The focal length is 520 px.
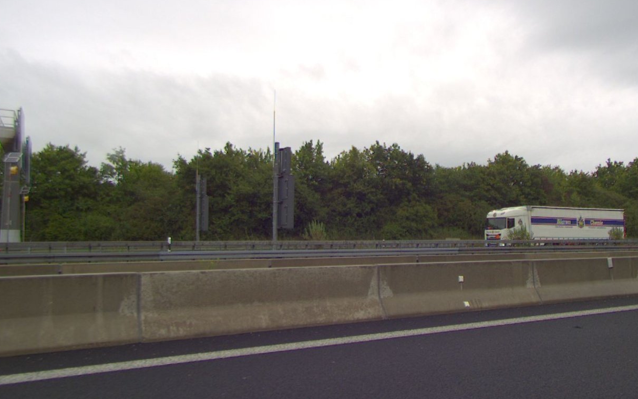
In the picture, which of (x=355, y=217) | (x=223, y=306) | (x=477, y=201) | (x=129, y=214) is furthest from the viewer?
(x=477, y=201)

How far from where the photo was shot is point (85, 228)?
55636 mm

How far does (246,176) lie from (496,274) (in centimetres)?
5152

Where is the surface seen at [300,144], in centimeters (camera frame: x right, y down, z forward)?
(-228, -661, 6503)

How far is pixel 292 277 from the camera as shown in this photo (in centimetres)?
739

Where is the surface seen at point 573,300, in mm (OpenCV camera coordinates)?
(4716, 1809, 9277)

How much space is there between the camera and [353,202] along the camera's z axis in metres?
62.1

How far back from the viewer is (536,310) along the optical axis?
324 inches

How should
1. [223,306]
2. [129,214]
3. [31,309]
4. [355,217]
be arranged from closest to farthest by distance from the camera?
[31,309], [223,306], [129,214], [355,217]

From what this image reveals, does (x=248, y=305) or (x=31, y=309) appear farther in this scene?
(x=248, y=305)

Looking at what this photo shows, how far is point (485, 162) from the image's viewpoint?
243 feet

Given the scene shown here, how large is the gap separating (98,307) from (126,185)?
2208 inches

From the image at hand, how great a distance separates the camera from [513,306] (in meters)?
8.77

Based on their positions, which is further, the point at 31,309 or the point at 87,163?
the point at 87,163

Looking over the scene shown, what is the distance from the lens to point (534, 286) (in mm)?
9530

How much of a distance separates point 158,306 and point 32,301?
1.34 metres

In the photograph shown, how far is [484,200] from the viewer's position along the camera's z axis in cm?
6695

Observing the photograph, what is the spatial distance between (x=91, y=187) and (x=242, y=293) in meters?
57.6

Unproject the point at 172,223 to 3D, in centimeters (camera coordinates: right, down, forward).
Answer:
(-1571, 249, 5694)

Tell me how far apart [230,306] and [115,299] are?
139cm

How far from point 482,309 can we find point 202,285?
4425 mm

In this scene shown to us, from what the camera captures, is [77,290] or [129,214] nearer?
[77,290]

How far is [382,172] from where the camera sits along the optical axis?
65.6m
